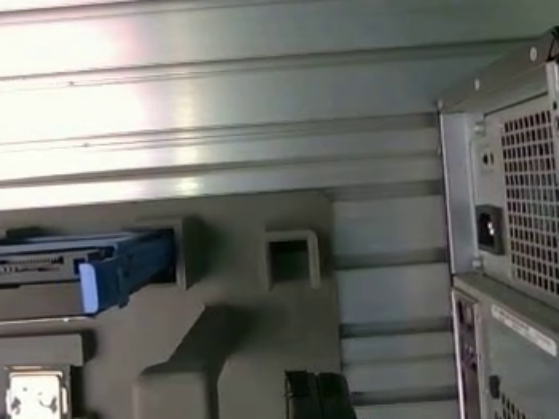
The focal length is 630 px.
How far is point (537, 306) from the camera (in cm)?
25.9
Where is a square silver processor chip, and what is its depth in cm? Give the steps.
Location: (37, 392)
Endpoints: (7, 399), (66, 399)
Apparent size = 66 - 7 = 59 px
Real size ≈ 3.3 cm
Depth = focal length * real size / apparent size = 630 * 3.3 / 59 = 35.2 cm
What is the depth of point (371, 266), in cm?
36.8
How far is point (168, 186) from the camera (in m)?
0.373
